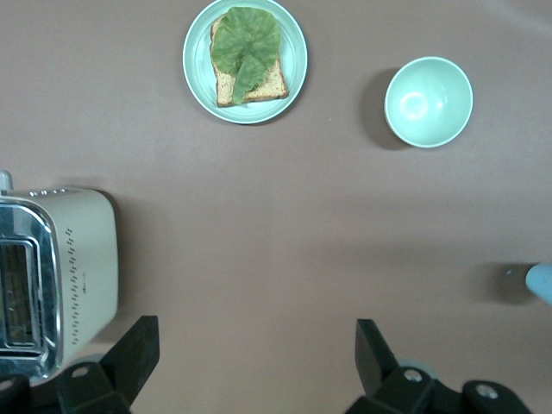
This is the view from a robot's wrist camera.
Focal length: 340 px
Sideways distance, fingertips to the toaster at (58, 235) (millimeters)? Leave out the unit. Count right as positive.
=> -274
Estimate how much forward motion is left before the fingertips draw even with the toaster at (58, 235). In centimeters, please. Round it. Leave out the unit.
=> 26
